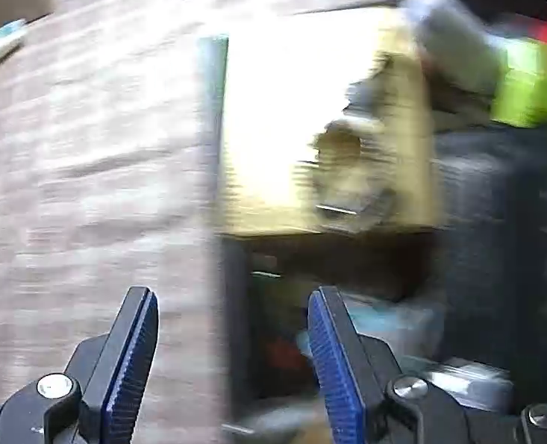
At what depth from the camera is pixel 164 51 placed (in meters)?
0.349

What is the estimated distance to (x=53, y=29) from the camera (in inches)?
15.90

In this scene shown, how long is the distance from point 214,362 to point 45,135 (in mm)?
231

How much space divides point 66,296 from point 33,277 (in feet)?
0.109

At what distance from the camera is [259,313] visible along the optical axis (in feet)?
0.676

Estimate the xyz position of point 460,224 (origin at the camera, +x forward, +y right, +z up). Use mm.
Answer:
(173, 74, -2)

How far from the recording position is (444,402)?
0.072 metres

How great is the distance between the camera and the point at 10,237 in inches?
11.89

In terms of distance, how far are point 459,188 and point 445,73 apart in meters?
0.071

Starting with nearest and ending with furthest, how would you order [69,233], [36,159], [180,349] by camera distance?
[180,349] < [69,233] < [36,159]

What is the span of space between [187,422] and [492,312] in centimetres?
16.2

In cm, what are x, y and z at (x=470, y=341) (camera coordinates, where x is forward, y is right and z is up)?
(15.5, 7.2, -4.5)

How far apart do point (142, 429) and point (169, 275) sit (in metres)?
0.092

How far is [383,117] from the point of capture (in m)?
0.198

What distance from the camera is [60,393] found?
72 millimetres

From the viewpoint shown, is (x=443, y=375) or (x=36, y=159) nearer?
(x=443, y=375)

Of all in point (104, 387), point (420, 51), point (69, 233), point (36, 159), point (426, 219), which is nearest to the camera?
point (104, 387)

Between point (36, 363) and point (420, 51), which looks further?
point (36, 363)

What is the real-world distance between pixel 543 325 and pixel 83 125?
0.329 metres

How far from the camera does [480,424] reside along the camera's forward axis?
68 mm

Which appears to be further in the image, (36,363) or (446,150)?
(36,363)

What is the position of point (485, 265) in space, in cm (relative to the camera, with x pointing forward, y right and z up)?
(16.3, 8.1, -1.8)

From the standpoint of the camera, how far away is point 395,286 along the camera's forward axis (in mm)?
189
